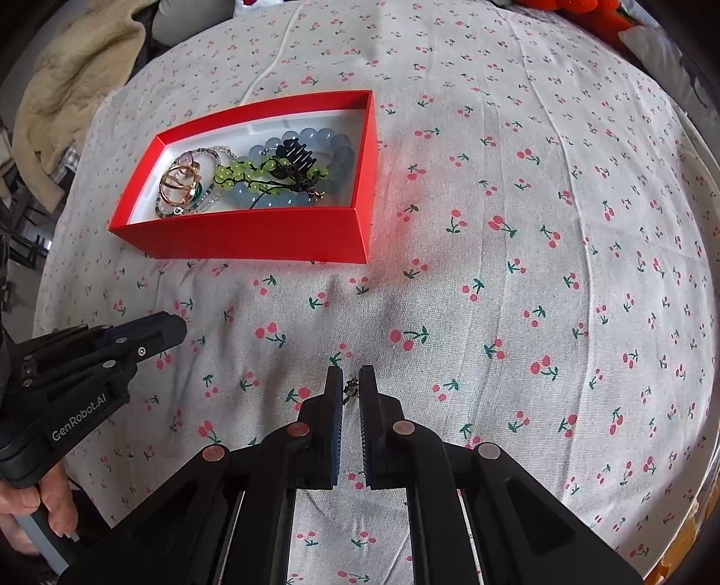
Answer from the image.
distance from the surface at (443, 137) to the surface at (549, 484) is roughly 26.6 cm
The direct distance between the surface at (132, 411) and the surface at (503, 146) works out to 38.5 cm.
From the viewpoint of this photo, the surface at (452, 285) is 15.7 cm away.
Between the surface at (132, 411) and the surface at (340, 515), the nearer to the camera turns out to be the surface at (340, 515).
From where the picture was taken, the surface at (549, 484) is about 11.3 cm away.
The depth of the surface at (443, 137) is 18.9 cm.
The surface at (244, 123) appears at a camera distance of 17.1 cm.
Going straight from the surface at (452, 285) to the surface at (340, 515) covers 15.3 cm.
